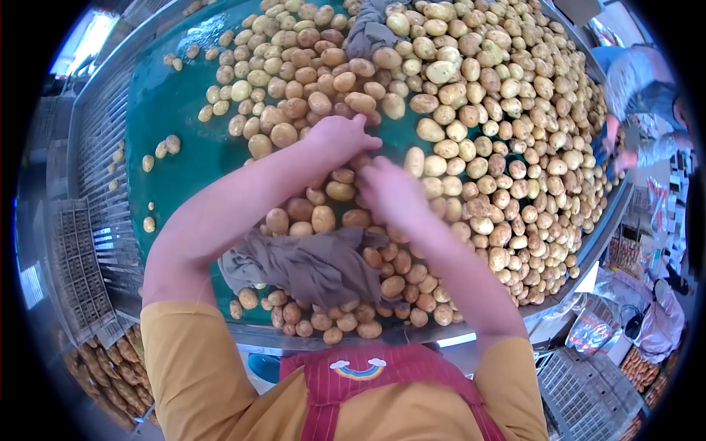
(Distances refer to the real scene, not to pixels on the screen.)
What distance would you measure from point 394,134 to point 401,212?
0.177 m

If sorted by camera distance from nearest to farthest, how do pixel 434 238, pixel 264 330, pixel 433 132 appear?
pixel 434 238
pixel 433 132
pixel 264 330

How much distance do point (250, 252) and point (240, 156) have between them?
0.636 feet

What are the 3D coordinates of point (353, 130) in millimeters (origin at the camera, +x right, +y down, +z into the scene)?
(-10, -141, 318)

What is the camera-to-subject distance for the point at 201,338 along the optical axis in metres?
0.142

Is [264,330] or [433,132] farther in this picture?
[264,330]

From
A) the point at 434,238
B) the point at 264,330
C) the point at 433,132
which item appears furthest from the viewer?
the point at 264,330

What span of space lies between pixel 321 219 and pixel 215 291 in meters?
0.363

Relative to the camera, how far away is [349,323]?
44.5cm

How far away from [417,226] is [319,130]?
0.604 feet

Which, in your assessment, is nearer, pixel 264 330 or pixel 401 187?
pixel 401 187

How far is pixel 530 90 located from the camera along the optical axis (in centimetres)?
30.6

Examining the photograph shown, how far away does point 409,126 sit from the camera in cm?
38.8

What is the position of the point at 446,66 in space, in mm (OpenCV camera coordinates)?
(144, -265, 288)

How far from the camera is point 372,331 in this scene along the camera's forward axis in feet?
1.419

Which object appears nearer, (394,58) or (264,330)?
(394,58)

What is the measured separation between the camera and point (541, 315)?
42.8cm

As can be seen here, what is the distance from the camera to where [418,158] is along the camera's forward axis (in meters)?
0.375

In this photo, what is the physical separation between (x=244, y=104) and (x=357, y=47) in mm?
238

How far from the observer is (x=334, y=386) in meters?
0.193

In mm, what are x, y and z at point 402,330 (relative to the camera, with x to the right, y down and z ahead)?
(95, 239, 465)

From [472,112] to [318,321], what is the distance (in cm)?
51.3

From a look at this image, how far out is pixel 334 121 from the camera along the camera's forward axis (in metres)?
0.302
